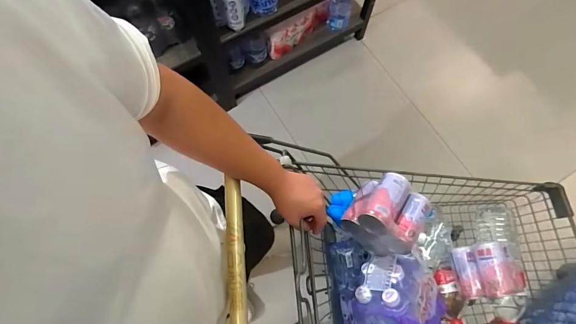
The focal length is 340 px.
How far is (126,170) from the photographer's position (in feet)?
0.910

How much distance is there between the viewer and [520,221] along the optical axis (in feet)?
3.333

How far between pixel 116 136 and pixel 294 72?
156.4 centimetres

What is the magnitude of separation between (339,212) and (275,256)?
0.748 meters

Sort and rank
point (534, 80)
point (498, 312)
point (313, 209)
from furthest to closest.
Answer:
point (534, 80) → point (498, 312) → point (313, 209)

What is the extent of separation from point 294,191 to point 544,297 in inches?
55.08

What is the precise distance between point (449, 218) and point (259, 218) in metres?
0.639

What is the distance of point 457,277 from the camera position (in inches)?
35.31

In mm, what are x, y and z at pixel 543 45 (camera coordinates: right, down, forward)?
(1448, -661, 1950)

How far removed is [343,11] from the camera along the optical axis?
1620 mm

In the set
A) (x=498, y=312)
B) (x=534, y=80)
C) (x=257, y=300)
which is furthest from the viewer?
(x=534, y=80)

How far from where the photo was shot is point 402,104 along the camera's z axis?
1729 millimetres

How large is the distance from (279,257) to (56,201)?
1.303 m

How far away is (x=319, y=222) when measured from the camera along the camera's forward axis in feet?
2.054

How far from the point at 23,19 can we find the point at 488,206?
45.46 inches

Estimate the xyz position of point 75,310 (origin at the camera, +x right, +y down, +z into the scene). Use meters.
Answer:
(-0.160, 0.112, 0.259)

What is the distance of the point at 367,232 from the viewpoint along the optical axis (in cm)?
73.9

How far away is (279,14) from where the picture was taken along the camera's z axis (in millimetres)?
1316

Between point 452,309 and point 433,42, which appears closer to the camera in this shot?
point 452,309

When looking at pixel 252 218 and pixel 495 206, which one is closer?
pixel 252 218

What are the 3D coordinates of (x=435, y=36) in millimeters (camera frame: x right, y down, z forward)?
(873, -743, 2041)

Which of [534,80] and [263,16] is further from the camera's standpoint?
[534,80]

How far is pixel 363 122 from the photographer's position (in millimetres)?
1773
